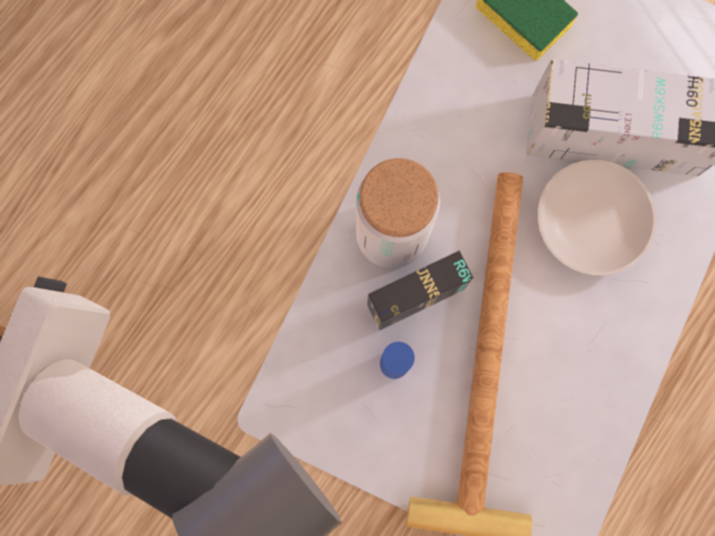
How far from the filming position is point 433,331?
859mm

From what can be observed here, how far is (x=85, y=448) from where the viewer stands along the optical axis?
1.522 feet

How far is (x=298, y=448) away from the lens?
33.07 inches

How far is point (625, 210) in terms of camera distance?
876 millimetres

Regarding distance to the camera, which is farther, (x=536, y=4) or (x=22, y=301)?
(x=536, y=4)

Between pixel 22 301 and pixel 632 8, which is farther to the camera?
pixel 632 8

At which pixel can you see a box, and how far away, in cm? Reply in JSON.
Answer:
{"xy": [419, 290], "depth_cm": 79.1}

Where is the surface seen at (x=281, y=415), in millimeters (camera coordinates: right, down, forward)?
(-71, 139, 845)

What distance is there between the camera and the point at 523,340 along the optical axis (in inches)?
33.79

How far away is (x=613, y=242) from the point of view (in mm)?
871

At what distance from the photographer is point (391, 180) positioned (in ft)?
2.40

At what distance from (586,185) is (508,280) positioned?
127 mm

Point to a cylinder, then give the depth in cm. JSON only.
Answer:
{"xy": [397, 360], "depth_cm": 77.5}

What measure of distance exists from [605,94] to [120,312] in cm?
49.4

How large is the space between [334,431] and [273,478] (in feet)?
1.39

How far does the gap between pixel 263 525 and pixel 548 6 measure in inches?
25.32

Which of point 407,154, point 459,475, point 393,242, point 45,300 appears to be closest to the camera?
point 45,300

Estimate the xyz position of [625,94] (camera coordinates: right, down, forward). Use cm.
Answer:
(23.9, -15.5, 80.5)

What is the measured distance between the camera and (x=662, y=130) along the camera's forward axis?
79.9 cm
